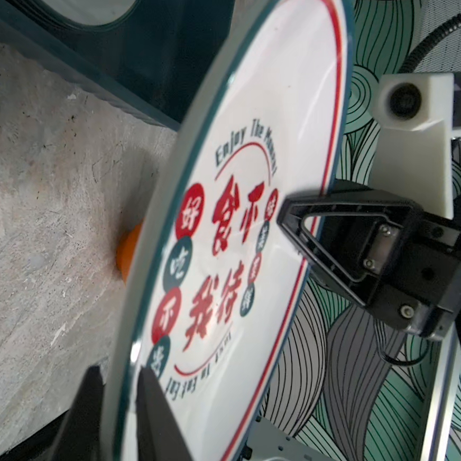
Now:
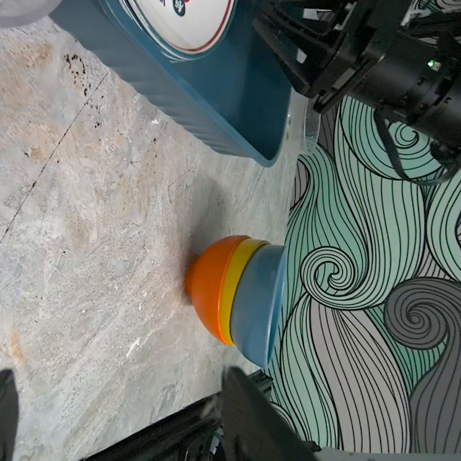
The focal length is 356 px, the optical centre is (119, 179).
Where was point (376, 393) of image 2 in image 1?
[300, 332]
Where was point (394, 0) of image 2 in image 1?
moved
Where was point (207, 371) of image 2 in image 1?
hidden
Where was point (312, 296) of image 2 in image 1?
hidden
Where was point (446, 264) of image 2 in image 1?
hidden
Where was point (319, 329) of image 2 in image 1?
hidden
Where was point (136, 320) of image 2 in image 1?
[60, 307]
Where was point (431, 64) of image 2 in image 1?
moved
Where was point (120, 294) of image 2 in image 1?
[39, 287]
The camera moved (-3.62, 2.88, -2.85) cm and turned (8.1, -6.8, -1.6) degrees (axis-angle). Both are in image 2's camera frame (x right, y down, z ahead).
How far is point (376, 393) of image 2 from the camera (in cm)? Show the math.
Same point in image 1: (300, 332)
Lens distortion: small, but non-square pixels can throw off triangulation
Estimated depth ~ 65.8 cm
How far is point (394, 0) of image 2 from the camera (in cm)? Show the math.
Same point in image 1: it moved, so can't triangulate
Estimated depth ~ 27.0 cm
